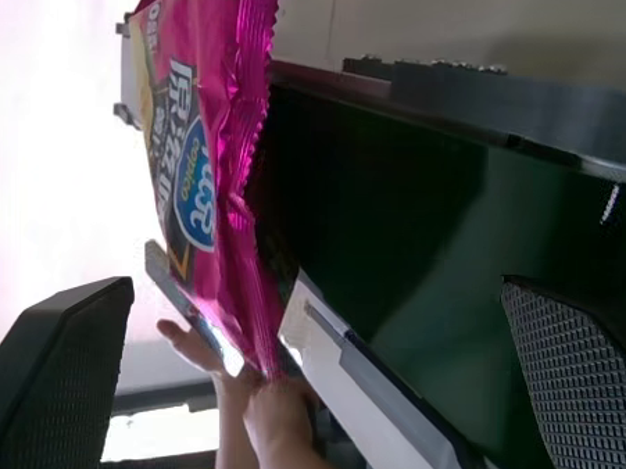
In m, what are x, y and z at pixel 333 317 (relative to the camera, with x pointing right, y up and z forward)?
(0.007, -0.032, 0.211)

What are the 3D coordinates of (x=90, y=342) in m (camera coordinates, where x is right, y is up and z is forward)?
(-0.033, -0.016, 0.078)

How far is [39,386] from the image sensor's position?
0.062m

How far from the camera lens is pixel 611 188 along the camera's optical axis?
0.110m

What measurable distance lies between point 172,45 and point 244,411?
508mm

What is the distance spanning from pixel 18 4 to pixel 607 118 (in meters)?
0.928

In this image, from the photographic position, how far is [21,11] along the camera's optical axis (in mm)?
807

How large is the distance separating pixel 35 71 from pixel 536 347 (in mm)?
933

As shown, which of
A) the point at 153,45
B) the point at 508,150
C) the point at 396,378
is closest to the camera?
the point at 508,150

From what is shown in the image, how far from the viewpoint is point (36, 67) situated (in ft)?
2.747

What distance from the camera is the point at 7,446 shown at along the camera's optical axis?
5.5 centimetres

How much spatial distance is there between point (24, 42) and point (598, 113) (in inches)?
36.41

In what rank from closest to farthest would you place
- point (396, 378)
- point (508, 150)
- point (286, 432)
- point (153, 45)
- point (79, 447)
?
point (79, 447) < point (508, 150) < point (396, 378) < point (153, 45) < point (286, 432)

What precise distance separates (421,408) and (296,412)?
1.436ft

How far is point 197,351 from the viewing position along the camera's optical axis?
637 mm

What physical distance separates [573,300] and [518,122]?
1.92 inches

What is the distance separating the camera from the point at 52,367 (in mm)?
66

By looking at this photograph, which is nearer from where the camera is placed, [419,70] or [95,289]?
[95,289]

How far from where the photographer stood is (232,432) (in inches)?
24.76

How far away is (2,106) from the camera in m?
0.839

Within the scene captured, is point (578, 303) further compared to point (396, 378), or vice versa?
point (396, 378)

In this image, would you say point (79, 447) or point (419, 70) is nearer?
point (79, 447)

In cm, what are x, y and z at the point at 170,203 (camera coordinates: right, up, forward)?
(-6.1, 1.3, 22.5)
